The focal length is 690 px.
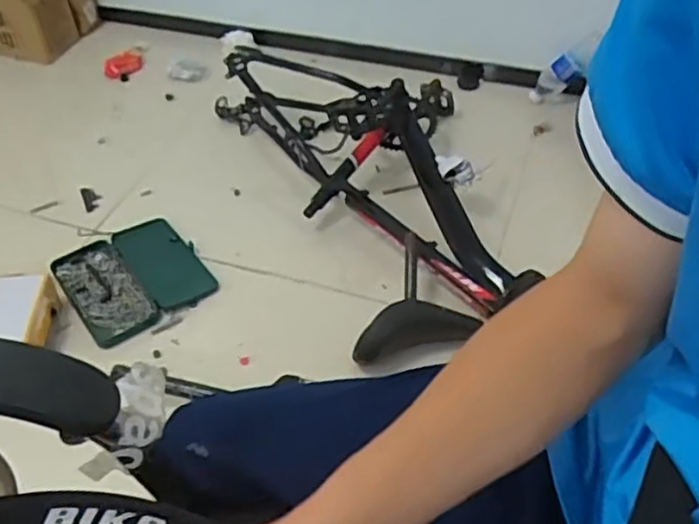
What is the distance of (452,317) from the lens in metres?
1.17

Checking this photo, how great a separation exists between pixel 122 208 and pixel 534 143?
0.93m

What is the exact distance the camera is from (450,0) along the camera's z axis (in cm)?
149.3

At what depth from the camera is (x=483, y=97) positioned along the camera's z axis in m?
1.71

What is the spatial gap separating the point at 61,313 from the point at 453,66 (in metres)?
1.11

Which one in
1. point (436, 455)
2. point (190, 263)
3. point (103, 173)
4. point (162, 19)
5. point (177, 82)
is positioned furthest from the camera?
point (162, 19)

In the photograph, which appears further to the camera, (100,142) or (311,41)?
(311,41)

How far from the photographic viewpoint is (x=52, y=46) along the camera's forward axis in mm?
1924

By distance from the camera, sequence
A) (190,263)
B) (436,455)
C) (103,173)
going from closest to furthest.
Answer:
(436,455) → (190,263) → (103,173)

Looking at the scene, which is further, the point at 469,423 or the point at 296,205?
the point at 296,205

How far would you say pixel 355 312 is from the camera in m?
1.27

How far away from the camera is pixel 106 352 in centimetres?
119.4

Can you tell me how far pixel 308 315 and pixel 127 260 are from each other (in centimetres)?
37.3

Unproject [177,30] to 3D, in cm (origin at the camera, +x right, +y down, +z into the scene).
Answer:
(-48.8, -65.7, 195.8)

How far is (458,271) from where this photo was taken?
1253 mm

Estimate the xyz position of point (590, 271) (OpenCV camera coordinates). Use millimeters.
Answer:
(138, 5, 396)

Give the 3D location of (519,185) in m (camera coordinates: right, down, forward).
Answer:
(0.367, -0.165, 1.489)

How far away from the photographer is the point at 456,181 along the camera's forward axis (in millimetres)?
1362

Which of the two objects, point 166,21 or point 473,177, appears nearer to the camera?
point 473,177

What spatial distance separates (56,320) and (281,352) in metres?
0.42

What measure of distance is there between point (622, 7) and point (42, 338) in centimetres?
112.6

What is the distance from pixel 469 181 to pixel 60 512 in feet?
3.52

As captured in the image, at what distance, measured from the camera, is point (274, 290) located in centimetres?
132.4
